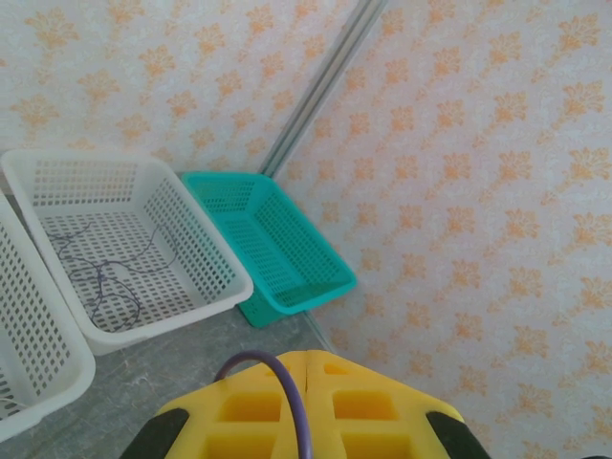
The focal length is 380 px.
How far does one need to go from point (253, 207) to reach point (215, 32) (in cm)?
41.2

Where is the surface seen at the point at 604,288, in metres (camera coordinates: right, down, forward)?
(0.434, 0.083, 0.533)

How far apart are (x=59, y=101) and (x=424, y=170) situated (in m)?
0.61

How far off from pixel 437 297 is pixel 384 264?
120 millimetres

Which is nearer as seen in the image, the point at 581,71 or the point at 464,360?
the point at 581,71

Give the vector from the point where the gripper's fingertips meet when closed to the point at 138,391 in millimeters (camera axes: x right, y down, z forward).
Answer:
(-217, 179, 401)

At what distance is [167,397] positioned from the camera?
510 millimetres

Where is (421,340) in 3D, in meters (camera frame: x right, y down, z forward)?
(0.228, 0.210, 0.713)

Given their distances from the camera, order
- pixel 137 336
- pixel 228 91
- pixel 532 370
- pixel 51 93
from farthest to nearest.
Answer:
pixel 228 91, pixel 532 370, pixel 51 93, pixel 137 336

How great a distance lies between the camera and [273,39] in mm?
681

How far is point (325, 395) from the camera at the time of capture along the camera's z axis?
0.228 ft

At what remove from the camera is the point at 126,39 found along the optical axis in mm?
540

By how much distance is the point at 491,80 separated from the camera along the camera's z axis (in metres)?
0.61

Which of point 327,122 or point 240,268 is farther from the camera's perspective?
point 327,122

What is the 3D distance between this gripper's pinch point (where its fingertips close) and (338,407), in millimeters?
23

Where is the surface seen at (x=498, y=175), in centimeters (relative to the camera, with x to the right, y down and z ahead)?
(32.4, -9.0, 61.4)

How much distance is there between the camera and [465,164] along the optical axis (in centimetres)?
64.7

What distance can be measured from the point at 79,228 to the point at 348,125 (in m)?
0.55

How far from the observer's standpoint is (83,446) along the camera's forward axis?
421mm

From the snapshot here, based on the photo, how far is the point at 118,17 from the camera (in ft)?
1.68

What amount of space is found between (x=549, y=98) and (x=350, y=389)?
655 mm

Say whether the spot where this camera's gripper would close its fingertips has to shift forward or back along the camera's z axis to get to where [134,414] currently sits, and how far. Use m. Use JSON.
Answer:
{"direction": "forward", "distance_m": 0.378}

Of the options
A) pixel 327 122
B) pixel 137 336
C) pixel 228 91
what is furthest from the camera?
pixel 327 122

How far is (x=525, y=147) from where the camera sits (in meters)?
0.59

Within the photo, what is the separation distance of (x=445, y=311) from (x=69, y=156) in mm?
692

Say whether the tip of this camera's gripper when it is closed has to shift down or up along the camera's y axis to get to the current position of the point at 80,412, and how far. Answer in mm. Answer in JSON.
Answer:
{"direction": "down", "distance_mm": 181}

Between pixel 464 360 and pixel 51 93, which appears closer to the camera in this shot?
pixel 51 93
